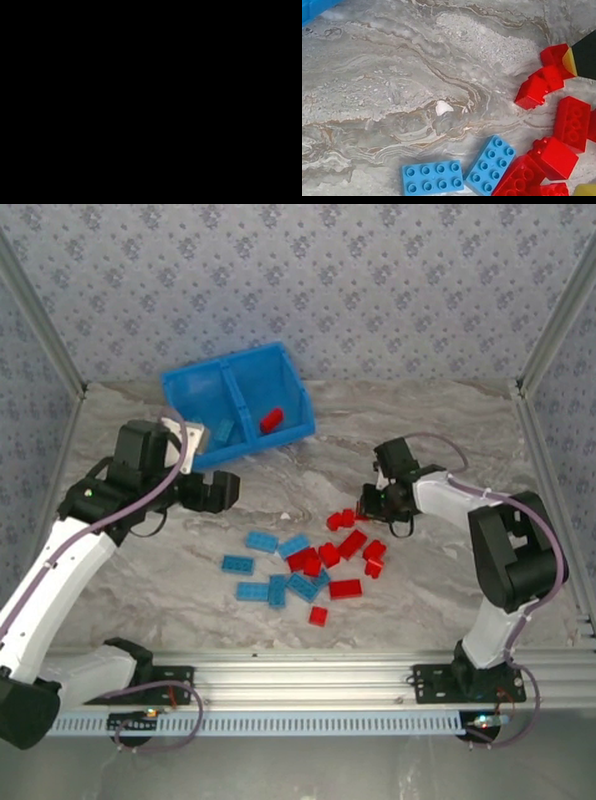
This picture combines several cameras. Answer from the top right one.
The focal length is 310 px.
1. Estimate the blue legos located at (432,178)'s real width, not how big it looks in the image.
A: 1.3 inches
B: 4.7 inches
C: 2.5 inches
A
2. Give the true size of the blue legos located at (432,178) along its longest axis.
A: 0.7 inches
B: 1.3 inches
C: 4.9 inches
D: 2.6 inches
D
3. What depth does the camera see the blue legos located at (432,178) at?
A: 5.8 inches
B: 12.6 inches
B
